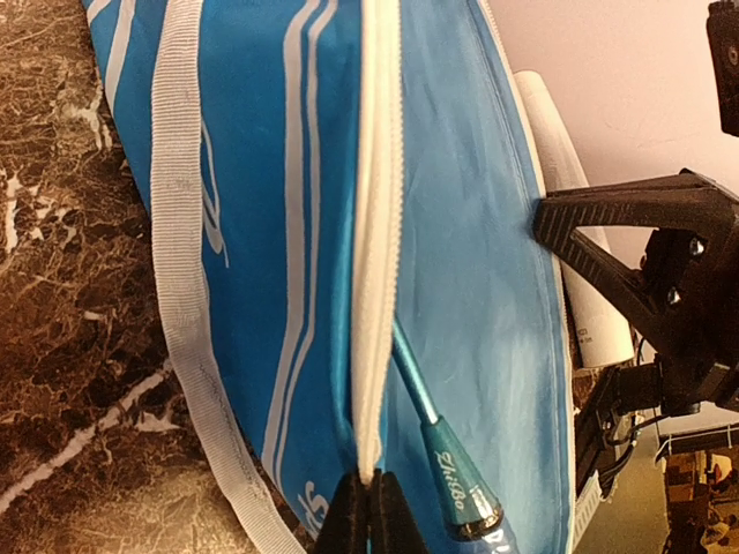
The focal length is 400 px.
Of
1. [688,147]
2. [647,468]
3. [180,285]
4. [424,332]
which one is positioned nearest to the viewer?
[424,332]

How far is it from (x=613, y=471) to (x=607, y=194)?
47.4 cm

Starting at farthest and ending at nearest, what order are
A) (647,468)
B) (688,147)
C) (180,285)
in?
(647,468) > (688,147) > (180,285)

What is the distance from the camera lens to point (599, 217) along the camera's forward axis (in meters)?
0.127

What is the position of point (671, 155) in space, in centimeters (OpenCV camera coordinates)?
(51.2, -20.2, 48.9)

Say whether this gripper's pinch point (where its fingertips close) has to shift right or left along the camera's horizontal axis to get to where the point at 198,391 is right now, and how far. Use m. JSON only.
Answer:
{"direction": "left", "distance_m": 0.073}

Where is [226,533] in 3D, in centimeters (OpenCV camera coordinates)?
(-6.3, 12.2, 15.5)

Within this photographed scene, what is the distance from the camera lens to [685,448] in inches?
21.23

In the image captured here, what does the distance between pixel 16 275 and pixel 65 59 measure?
13.2 centimetres

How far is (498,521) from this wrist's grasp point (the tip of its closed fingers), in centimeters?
4.9

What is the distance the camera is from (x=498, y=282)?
0.138 meters

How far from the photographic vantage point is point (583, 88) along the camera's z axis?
56.6 cm

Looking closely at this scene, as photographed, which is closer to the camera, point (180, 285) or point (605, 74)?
point (180, 285)

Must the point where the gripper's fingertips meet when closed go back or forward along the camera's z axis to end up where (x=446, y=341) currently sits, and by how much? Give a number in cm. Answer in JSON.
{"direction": "forward", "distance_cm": 3.7}

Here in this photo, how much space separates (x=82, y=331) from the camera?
0.145 metres

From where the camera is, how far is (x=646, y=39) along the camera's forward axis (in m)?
0.457

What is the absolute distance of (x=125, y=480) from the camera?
0.447 feet

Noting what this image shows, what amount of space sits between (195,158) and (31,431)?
135 mm

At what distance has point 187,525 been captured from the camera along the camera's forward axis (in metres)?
0.146

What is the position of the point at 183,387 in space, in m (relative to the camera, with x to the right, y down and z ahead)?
(-0.078, 0.048, 0.159)

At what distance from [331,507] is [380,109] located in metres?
0.082

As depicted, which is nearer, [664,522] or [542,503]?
[542,503]

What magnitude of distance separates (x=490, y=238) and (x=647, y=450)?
0.684 m

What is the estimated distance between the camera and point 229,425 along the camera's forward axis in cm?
16.1

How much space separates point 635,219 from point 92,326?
0.225 metres

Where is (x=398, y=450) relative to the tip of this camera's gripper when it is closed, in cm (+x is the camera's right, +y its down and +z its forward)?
(1.0, -0.1, 2.1)

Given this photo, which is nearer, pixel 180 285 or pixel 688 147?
pixel 180 285
